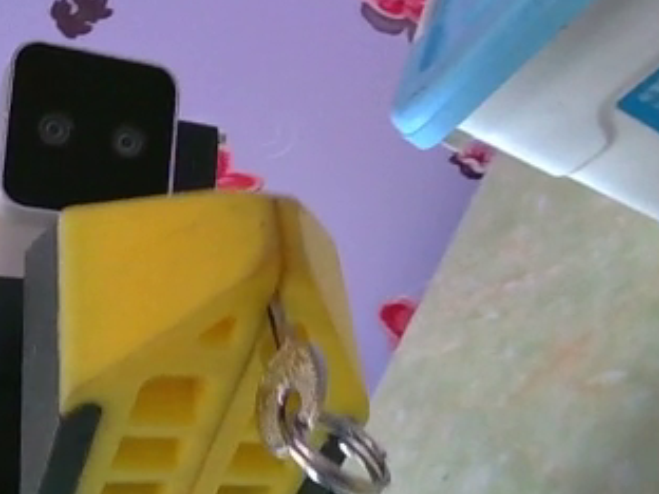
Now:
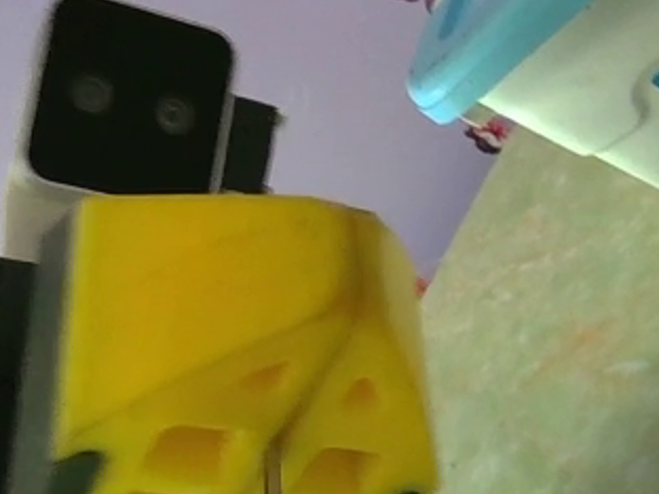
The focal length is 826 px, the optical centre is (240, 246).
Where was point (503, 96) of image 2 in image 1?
[480, 122]
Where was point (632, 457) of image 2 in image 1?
[614, 461]
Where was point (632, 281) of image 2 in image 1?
[610, 296]
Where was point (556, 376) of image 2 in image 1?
[541, 389]
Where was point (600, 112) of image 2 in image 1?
[571, 136]
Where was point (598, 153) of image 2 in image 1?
[571, 173]
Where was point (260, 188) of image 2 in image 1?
moved
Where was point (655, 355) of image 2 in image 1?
[633, 365]
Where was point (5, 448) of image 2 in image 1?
moved
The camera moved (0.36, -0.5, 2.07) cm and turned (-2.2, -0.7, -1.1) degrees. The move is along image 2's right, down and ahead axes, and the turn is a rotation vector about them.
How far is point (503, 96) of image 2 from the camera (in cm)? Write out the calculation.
In image 1: (480, 122)
Lens distortion: small
Without the rotation = (480, 122) rotated by (2.2, 0.7, 1.1) degrees = (495, 94)
Disparity in x = 495 - 503 = -8 px, too small to triangulate
Estimated depth ≈ 31.3 cm
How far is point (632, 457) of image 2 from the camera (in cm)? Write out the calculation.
In image 1: (614, 461)
Lens distortion: small
Without the rotation = (614, 461) rotated by (2.2, 0.7, 1.1) degrees = (619, 436)
Disparity in y = 436 - 457 = -21 px
Pixels from centre = 436 - 246 = 190 px
Depth = (focal length · move down - pixels from centre · move ahead) / disparity = (826 · (-0.5) - 190 · 2.07) / (-21) = (-413 - 393.3) / (-21) = -806.3 / (-21) = 38.4 cm
